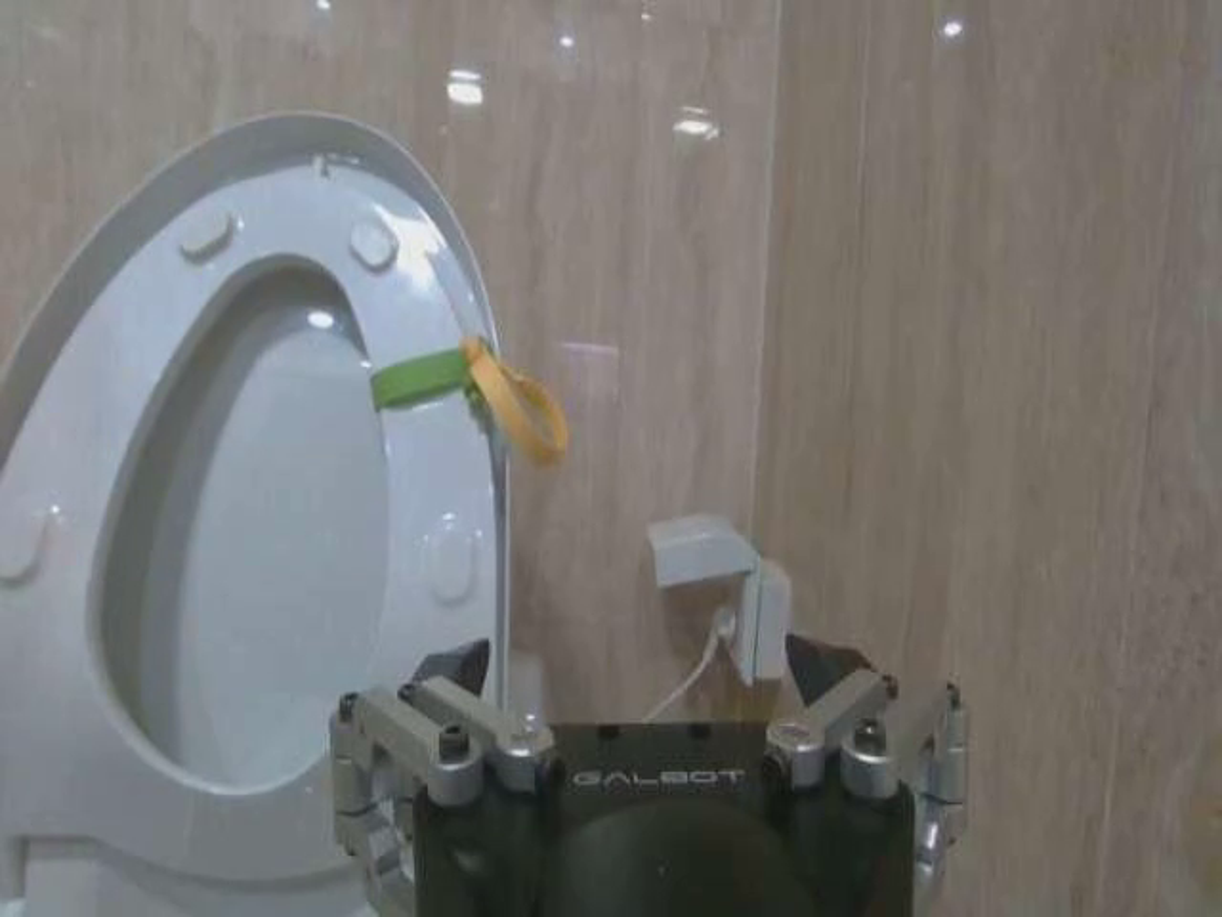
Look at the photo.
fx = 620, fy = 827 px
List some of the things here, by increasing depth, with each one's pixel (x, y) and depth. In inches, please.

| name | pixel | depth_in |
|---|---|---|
| green and yellow strap | [526, 411] | 18.0 |
| white toilet | [214, 532] | 19.5 |

